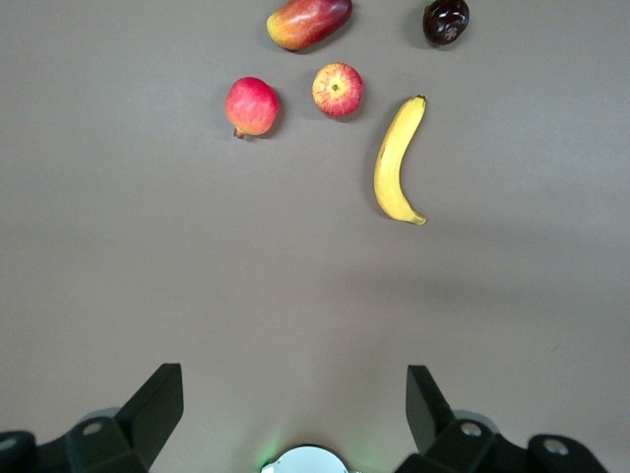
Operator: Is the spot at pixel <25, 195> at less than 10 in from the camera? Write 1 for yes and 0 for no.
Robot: 0
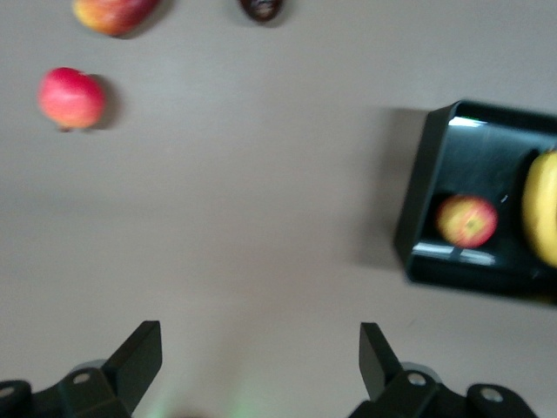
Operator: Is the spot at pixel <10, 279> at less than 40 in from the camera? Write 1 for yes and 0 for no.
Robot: 1
